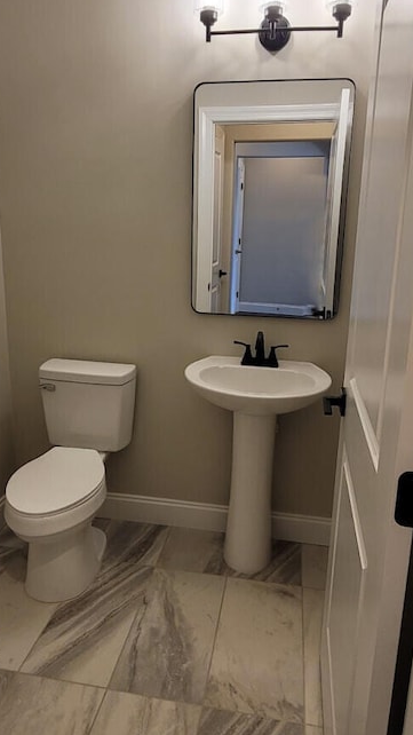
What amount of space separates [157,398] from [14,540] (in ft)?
2.87

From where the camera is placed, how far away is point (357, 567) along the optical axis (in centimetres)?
112

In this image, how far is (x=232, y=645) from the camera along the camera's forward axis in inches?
73.5

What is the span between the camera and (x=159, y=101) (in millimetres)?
2023

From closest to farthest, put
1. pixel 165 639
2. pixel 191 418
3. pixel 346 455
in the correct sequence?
pixel 346 455 < pixel 165 639 < pixel 191 418

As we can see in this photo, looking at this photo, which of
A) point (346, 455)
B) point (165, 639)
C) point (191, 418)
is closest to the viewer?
point (346, 455)

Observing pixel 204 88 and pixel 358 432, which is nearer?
pixel 358 432

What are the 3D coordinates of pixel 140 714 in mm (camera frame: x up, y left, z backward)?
(-988, 193, -1596)

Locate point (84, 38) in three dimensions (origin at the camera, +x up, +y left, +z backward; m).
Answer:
(1.26, 0.47, -2.00)

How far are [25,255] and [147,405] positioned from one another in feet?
2.71

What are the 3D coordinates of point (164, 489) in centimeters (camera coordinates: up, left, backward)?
(-54, 20, -248)

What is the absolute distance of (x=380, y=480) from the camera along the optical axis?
2.98 feet

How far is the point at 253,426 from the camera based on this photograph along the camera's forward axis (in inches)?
80.7

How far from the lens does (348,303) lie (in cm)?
210

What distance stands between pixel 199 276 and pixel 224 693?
56.3 inches

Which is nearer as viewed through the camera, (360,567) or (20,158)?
(360,567)

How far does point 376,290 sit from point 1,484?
1998 millimetres

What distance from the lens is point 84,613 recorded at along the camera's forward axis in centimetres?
197

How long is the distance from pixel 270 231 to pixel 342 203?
0.92 ft

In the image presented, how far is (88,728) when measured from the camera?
155 cm

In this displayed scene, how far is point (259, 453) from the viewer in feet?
6.87

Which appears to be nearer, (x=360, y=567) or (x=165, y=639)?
(x=360, y=567)

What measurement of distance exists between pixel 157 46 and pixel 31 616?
83.8 inches
